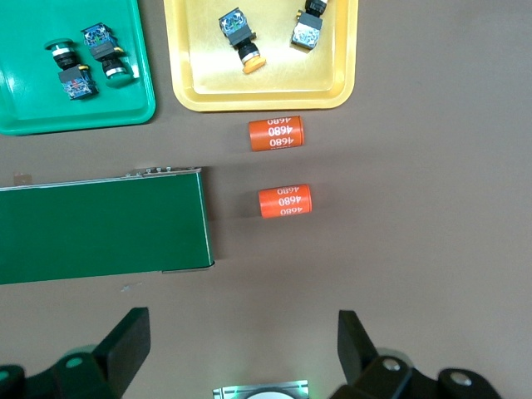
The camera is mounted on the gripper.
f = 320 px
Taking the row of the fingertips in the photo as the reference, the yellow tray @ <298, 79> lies above it.
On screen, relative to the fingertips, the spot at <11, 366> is lower.
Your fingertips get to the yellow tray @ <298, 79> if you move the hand 6.0 centimetres to the right, 20.7 centimetres up and 35.5 centimetres forward.
